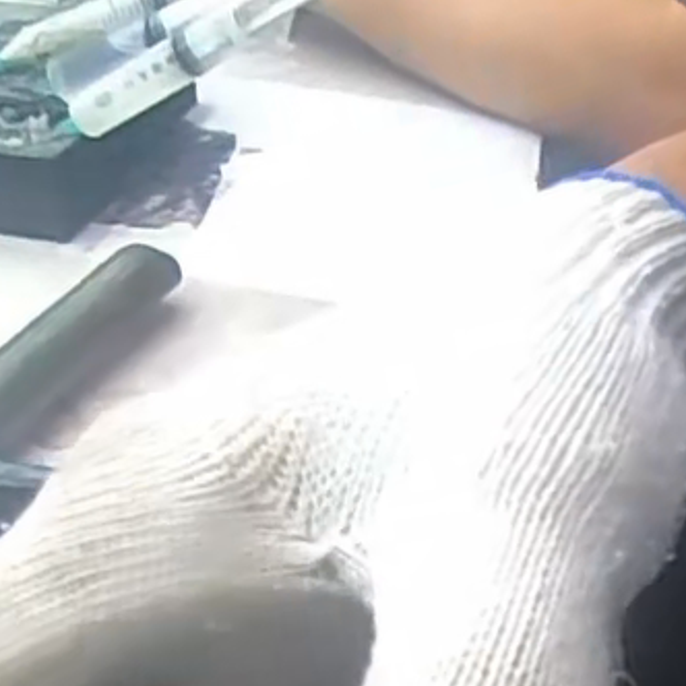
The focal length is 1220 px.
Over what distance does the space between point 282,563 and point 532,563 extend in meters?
0.04

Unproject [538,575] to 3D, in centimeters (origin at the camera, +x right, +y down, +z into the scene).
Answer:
(2.3, 2.8, 14.5)

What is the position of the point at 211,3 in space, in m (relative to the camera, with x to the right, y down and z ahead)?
(-0.047, -0.121, 0.443)

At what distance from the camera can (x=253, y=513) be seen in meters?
0.17

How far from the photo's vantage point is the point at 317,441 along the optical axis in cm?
17.3

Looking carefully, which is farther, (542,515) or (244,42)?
(244,42)

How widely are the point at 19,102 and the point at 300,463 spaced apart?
347 millimetres

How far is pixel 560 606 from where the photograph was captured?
0.469 ft

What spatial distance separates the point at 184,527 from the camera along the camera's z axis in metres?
0.17

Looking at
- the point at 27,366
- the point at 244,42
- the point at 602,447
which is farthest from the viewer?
the point at 244,42

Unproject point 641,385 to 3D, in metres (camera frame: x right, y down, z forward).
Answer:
(0.044, 0.006, 0.180)

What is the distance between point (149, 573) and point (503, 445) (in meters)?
0.05

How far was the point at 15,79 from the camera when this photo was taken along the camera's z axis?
0.50 meters

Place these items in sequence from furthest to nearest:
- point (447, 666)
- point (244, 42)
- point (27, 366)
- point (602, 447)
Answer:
point (244, 42) → point (27, 366) → point (602, 447) → point (447, 666)

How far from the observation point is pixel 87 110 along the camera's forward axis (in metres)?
0.44

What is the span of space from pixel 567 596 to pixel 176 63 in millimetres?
315

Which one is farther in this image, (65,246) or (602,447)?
(65,246)

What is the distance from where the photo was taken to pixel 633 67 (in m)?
0.51

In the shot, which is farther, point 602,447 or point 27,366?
point 27,366

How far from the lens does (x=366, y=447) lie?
0.17 metres

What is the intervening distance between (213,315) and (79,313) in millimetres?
53

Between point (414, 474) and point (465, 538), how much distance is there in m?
0.01

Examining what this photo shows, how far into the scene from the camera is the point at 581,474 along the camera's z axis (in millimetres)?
156
